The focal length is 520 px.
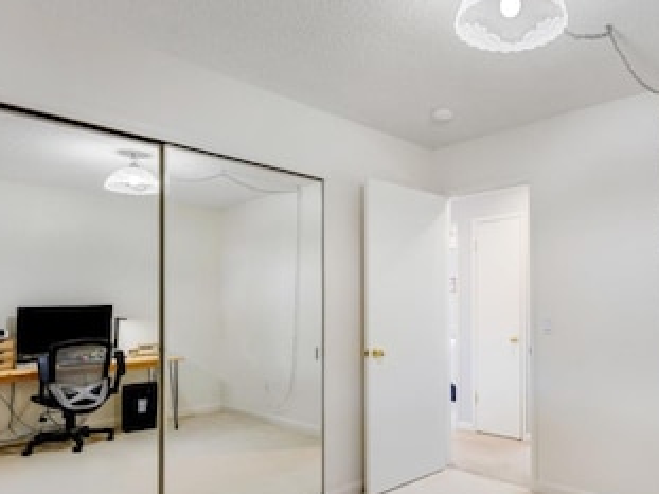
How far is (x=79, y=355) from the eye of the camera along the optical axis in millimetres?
2873

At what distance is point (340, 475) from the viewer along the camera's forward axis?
328 centimetres

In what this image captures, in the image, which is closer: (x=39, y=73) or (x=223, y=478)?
(x=39, y=73)

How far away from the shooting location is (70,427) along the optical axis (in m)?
2.85

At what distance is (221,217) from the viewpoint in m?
3.11

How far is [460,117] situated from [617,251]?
134 cm

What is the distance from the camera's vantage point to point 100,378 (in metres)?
2.93

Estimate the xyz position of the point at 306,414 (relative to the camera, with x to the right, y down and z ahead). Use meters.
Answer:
(-0.11, 1.07, 3.30)

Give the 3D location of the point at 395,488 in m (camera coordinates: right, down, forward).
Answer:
(0.46, 1.64, 3.35)

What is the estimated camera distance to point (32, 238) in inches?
106

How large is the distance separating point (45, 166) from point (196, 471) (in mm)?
1654

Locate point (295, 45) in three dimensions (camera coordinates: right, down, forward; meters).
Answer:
(-0.11, -0.94, 2.69)

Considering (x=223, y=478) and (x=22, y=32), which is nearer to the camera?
(x=22, y=32)

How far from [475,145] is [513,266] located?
1.34 meters

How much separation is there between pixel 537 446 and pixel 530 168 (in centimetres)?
187

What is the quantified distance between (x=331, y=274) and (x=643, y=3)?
2.24 meters

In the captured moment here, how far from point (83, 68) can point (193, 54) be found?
49cm

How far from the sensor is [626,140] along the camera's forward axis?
2.84m

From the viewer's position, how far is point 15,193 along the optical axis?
2.63 m

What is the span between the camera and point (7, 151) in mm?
2598

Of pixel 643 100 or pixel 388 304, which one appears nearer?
pixel 643 100
